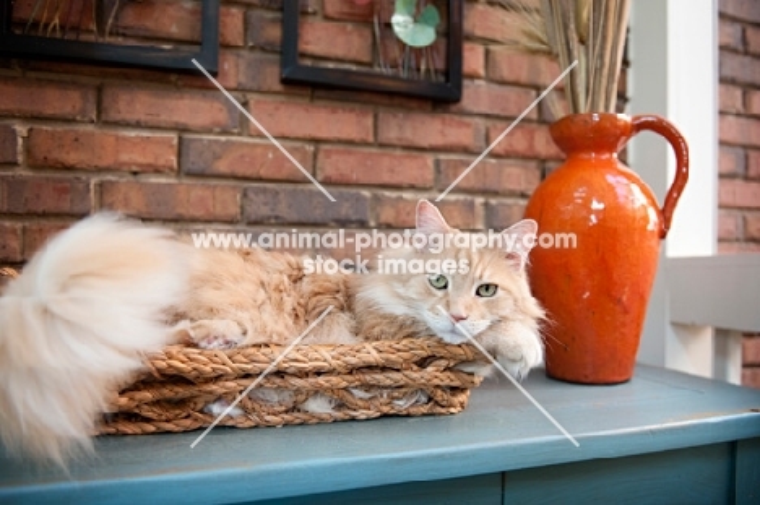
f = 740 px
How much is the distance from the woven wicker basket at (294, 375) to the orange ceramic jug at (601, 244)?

Close to 450 mm.

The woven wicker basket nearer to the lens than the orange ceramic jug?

yes

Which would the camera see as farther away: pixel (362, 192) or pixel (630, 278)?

Farther: pixel (362, 192)

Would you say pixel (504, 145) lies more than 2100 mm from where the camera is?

no

